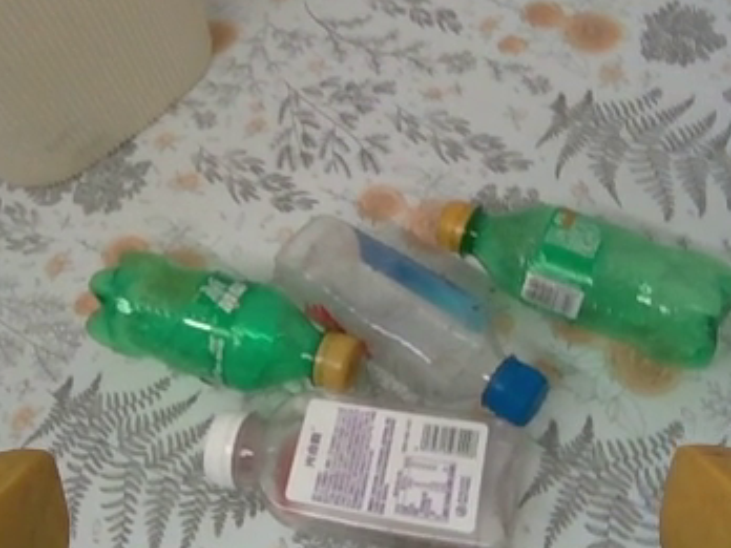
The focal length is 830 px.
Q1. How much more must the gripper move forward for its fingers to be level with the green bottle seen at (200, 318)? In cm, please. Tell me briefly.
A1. 30.1 cm more.

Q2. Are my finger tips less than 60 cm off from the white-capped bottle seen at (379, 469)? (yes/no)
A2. yes

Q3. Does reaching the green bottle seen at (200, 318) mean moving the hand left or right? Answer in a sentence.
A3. The answer is left.

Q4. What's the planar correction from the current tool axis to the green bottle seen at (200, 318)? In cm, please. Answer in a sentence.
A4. The gripper should go 8.6 cm to the left and 18.8 cm down.

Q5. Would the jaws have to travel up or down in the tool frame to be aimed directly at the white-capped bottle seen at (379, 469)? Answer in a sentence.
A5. It's down in the gripper's frame.

